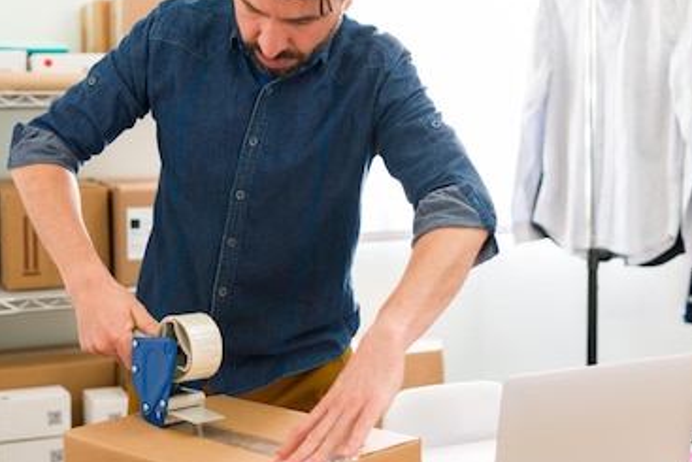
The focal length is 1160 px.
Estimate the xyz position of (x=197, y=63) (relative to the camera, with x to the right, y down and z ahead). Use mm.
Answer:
(-221, -249, 1708)

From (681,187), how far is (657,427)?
1760 millimetres

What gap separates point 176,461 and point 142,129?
219cm

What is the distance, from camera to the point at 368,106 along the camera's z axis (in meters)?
1.70

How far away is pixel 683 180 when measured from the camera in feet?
10.6

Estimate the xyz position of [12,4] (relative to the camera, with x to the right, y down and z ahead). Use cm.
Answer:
(-93, -63, 320)

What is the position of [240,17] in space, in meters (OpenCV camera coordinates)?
(-0.14, -0.29, 1.56)

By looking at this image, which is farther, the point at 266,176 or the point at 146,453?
the point at 266,176

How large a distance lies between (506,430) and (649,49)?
2.06 meters

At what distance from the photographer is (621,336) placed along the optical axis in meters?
4.14

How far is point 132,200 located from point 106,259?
17cm

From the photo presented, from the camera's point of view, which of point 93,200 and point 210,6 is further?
point 93,200

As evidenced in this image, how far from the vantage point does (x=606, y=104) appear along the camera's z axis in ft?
11.0

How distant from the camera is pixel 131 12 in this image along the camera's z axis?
294 cm

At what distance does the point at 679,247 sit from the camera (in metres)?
3.29

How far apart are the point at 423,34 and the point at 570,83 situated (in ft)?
1.74

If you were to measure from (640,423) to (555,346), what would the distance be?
8.18 ft

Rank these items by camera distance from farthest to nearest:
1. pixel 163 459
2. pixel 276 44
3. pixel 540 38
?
pixel 540 38 > pixel 276 44 > pixel 163 459

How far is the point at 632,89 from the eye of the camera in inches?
128

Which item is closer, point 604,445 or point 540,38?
point 604,445

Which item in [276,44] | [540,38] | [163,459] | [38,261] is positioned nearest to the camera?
[163,459]

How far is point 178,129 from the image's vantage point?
172cm

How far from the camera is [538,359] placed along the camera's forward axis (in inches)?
158
